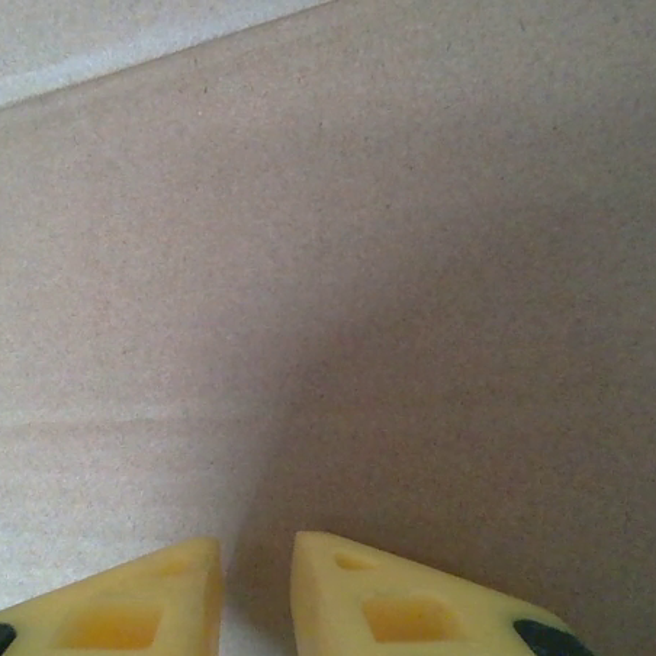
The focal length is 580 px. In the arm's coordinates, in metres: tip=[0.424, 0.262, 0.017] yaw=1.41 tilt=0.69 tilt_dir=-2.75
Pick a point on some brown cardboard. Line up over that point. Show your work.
Brown cardboard: at (353, 269)
Going straight down, the gripper lands at: (270, 559)
Gap right in the image ~ 0.017 m
Gap up in the image ~ 0.047 m
Image right, in the arm's axes = (cos(yaw), sin(yaw)) = (cos(1.41), sin(1.41)) = (0.160, 0.987)
Image up, in the arm's axes = (-sin(yaw), cos(yaw)) = (-0.987, 0.160)
Move = gap right * image right + gap up * image up = 0.017 * (0.160, 0.987) + 0.047 * (-0.987, 0.160) = (-0.044, 0.024) m
Target = tip + move = (0.424, 0.262) + (-0.044, 0.024) = (0.380, 0.286) m
Distance to move = sqrt((-0.044)**2 + 0.024**2) = 0.050 m
Lined up already (within 0.02 m)? 0.050 >= 0.02, so no
